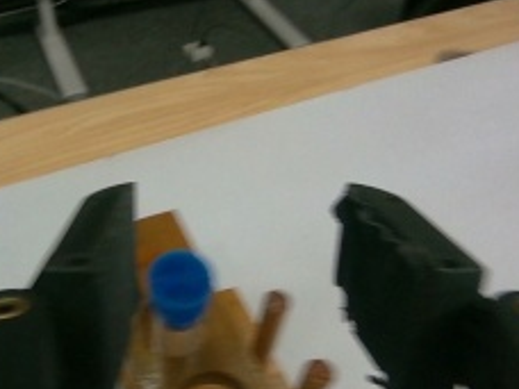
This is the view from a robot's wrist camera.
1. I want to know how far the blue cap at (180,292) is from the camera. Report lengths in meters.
About 0.124 meters.
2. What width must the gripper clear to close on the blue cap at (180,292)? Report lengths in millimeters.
About 15 millimeters.
